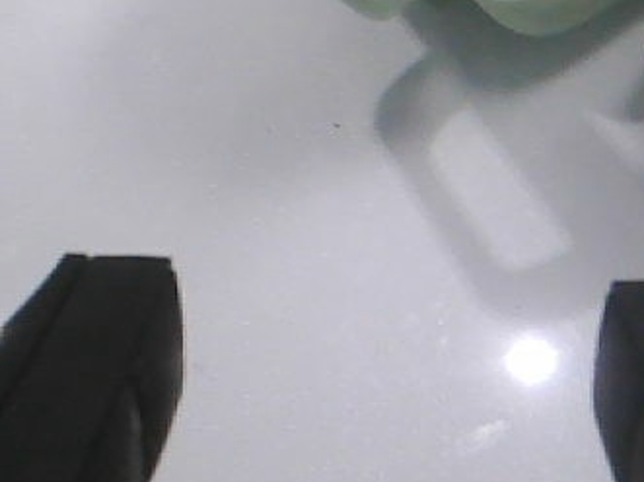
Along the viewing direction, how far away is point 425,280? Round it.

39 centimeters

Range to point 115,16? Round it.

64 centimeters

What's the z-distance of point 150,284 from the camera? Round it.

11 centimeters

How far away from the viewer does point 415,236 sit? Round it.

40 centimeters

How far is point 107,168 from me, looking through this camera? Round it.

55 centimeters

